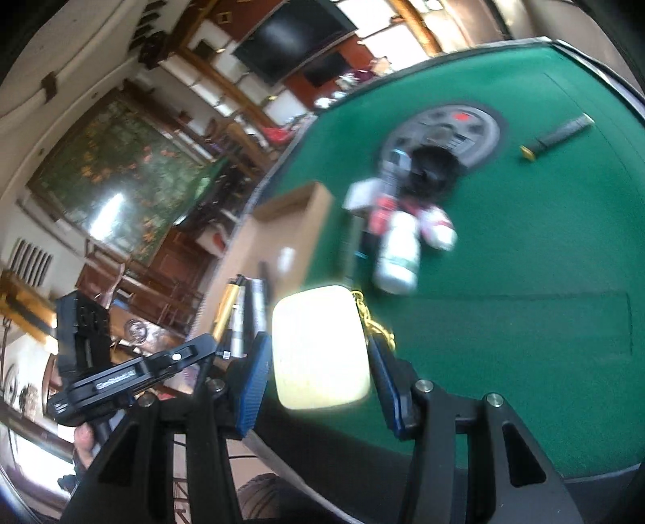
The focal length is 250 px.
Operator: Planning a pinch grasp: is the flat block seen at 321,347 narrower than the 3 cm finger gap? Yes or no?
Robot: no
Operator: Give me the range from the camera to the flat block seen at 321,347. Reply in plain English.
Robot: 10.3 cm or so.
